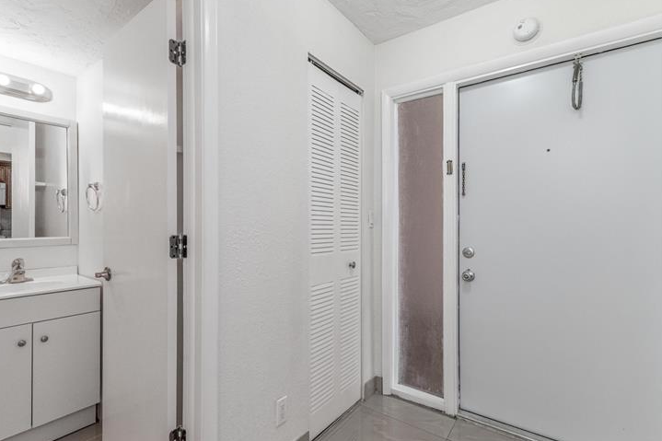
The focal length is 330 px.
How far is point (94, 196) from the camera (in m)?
1.901
